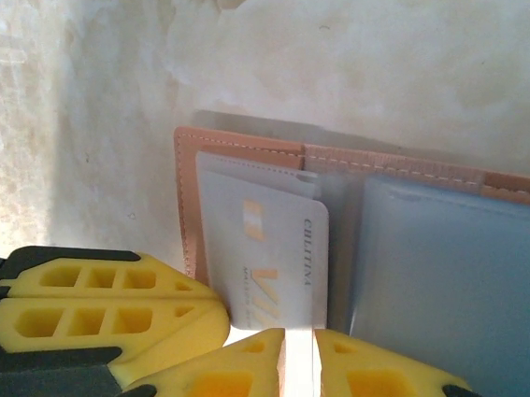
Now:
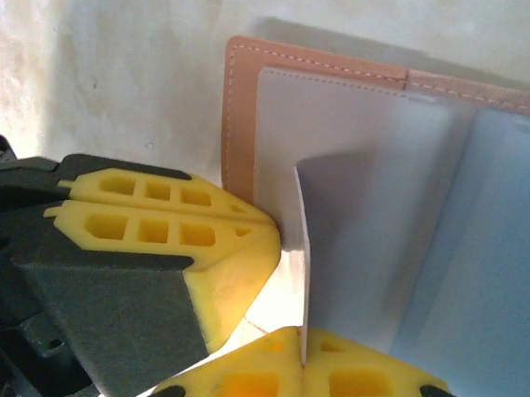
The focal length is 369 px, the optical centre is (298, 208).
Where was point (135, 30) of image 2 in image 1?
[114, 111]
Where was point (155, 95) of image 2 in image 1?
[133, 170]
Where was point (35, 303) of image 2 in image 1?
out of view
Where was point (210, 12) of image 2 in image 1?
[170, 96]
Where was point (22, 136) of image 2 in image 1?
[37, 206]
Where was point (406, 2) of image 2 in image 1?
[323, 87]
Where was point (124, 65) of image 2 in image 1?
[109, 142]
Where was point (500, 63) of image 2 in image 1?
[408, 144]
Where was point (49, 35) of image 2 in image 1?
[52, 116]
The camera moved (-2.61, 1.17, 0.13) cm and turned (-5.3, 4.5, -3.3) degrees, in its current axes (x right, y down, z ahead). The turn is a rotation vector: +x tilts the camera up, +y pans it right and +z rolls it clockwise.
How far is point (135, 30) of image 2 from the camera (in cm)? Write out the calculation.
Match in image 1: (114, 111)
Lens distortion: small
With the camera's turn undone = (114, 111) rotated by (5.3, -4.5, 3.3) degrees = (77, 56)
Shift in x = 77 - 135 = -58 px
Pixels from centre = 77 - 298 = -221 px
Depth = (focal length · move right - pixels from centre · move ahead) / shift = (369 · (-2.61) - (-221) · 0.13) / (-58) = (-963.09 - (-28.73)) / (-58) = -934.36 / (-58) = 16.1 cm
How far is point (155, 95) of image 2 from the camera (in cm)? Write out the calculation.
Match in image 1: (133, 170)
Lens distortion: small
With the camera's turn undone = (133, 170) rotated by (5.3, -4.5, 3.3) degrees = (98, 122)
Shift in x = 98 - 155 = -57 px
Pixels from centre = 98 - 298 = -200 px
Depth = (focal length · move right - pixels from centre · move ahead) / shift = (369 · (-2.61) - (-200) · 0.13) / (-57) = (-963.09 - (-26)) / (-57) = -937.09 / (-57) = 16.4 cm
